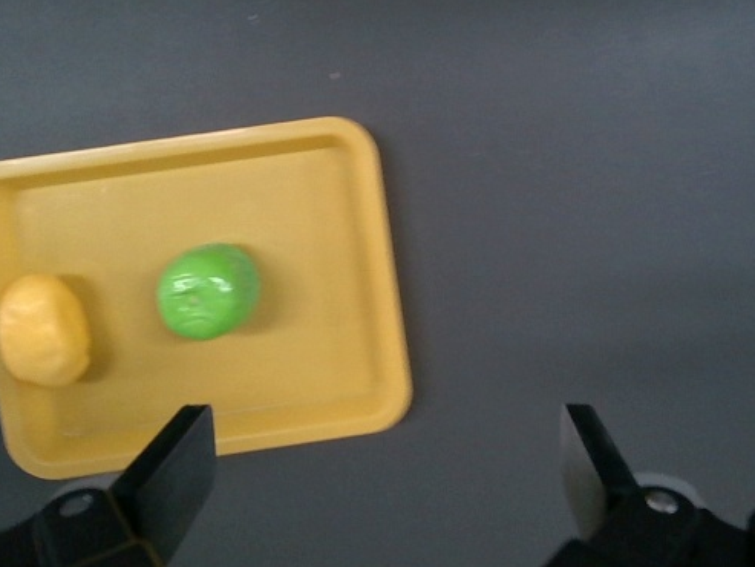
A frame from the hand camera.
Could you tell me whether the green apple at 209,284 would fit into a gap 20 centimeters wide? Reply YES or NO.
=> YES
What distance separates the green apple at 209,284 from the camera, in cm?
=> 44.8 centimeters
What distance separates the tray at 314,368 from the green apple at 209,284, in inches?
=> 5.0 inches
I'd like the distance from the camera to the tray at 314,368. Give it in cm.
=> 51.7 centimeters
